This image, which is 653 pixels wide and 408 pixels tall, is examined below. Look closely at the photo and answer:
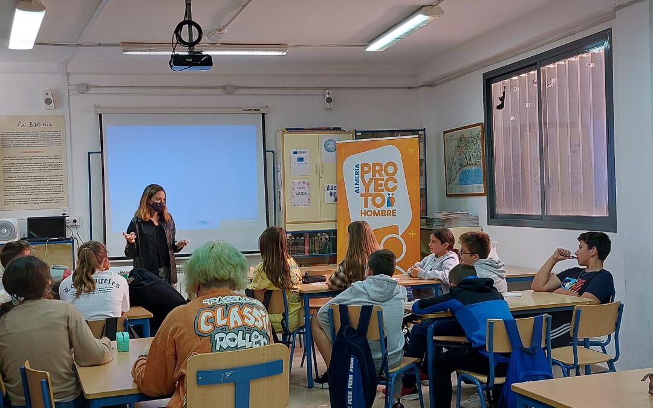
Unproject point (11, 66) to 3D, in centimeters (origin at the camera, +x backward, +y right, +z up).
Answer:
(-739, -350, 153)

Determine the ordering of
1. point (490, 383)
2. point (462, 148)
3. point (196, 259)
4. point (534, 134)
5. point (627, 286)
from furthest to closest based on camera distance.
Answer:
point (462, 148), point (534, 134), point (627, 286), point (490, 383), point (196, 259)

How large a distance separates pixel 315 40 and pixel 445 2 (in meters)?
1.69

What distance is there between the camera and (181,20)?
599 centimetres

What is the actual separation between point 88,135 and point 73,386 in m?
5.26

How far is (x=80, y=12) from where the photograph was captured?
18.5 ft

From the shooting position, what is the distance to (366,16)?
611cm

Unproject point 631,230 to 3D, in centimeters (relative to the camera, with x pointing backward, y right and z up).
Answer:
(-509, 234, -20)

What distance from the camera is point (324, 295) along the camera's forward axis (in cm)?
525

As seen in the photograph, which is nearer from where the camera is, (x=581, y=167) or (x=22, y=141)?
(x=581, y=167)

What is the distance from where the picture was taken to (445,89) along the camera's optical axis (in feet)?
27.0

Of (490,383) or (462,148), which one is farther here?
(462,148)

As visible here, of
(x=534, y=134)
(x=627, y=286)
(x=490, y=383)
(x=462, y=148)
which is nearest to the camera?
(x=490, y=383)

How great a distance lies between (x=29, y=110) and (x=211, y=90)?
6.76 feet

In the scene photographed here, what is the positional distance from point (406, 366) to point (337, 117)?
4.79 meters

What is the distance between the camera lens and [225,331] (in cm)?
258

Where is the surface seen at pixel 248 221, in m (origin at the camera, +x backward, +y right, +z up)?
(-8.15, -0.95, -0.22)

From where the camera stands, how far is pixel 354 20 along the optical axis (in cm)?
623

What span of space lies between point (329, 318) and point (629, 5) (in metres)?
3.25

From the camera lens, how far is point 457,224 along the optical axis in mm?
7445

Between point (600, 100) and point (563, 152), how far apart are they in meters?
0.67

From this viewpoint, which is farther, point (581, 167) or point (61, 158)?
point (61, 158)

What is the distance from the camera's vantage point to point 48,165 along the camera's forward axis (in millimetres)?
7492
